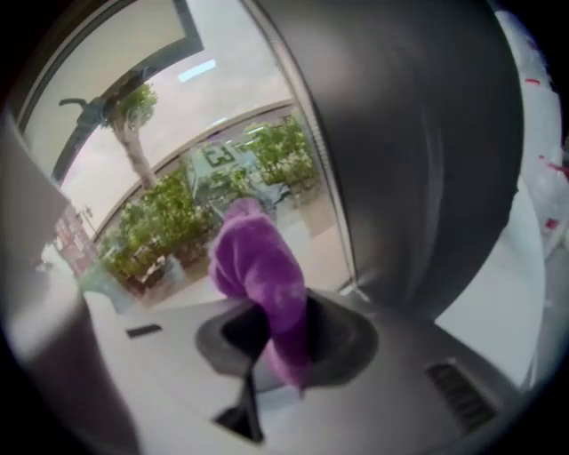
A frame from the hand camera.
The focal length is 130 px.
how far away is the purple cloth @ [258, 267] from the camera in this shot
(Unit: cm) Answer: Approx. 7.9 centimeters.
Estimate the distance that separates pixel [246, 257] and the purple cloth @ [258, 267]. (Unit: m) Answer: Approx. 0.010 meters.
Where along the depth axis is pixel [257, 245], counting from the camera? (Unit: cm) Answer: Approx. 8.4 centimeters.
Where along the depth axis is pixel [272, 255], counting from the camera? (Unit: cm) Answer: Approx. 8.2 centimeters.
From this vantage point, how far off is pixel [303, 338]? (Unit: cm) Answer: Approx. 7.8 centimeters.
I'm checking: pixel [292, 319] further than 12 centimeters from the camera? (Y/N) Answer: N.
